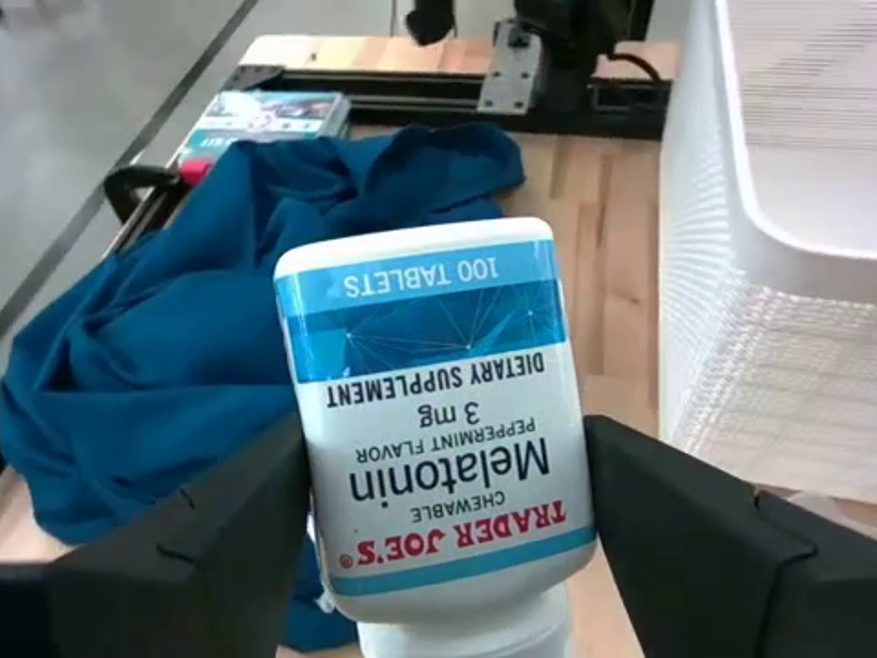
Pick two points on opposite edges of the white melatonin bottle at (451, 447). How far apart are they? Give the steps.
Actual size ≈ 4.5 cm
Opposite edges: (313, 470), (581, 427)
Apparent size = √((581 - 313)² + (470 - 427)²) = 271 px
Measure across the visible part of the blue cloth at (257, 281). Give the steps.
Actual size ≈ 42.9 cm
Opposite edges: (28, 480), (433, 130)
Apparent size = √((433 - 28)² + (480 - 130)²) = 535 px
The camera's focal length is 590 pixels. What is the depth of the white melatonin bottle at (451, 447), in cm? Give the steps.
Distance = focal length × actual size / apparent size = 590 × 4.5 / 271 = 9.8 cm
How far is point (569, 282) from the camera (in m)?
0.478
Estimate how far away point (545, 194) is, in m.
0.542
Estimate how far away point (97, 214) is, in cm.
199.4
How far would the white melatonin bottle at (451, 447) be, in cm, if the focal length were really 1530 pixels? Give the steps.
Distance = focal length × actual size / apparent size = 1530 × 4.5 / 271 = 25.4 cm
